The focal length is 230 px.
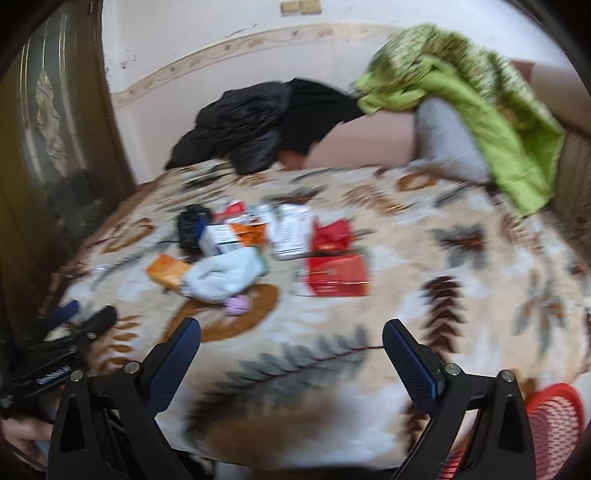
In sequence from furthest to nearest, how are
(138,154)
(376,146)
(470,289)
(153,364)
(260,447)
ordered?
(138,154) → (376,146) → (470,289) → (260,447) → (153,364)

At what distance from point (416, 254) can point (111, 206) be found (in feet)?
4.187

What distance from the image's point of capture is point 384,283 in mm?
272

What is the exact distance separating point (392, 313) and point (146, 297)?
36.9 centimetres

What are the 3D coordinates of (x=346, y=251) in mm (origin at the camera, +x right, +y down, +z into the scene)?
(76, -4, 308)

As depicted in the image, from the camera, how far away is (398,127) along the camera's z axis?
0.599 meters

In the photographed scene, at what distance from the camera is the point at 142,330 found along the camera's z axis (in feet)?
0.870

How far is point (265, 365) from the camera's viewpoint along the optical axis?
0.690 ft

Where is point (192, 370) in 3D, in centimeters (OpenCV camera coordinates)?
(-11.0, 13.0, 21.2)

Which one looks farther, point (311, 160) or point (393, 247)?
point (311, 160)

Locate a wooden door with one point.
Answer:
(48,147)

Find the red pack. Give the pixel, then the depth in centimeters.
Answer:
(338, 273), 27.7 centimeters

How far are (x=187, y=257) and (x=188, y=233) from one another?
4.8cm

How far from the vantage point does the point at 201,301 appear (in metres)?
0.299

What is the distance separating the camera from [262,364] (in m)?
0.211

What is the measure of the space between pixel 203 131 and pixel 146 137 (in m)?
0.542

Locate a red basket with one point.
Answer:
(554,421)

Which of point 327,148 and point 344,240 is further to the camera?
point 327,148

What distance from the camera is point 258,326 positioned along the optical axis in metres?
0.253

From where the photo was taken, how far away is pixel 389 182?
523 mm
